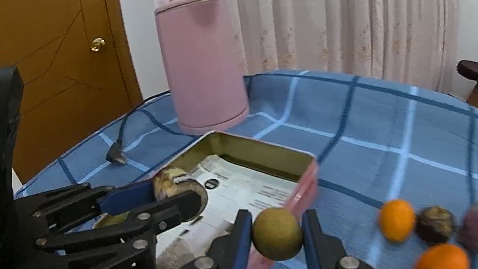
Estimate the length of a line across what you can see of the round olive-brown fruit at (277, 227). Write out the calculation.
Real span ≈ 2.6 cm
Opposite edges: (277, 207), (277, 261)
Apparent span = 261 - 207 = 54 px
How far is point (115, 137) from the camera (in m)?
0.39
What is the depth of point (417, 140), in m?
0.31
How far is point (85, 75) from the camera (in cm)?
76.6
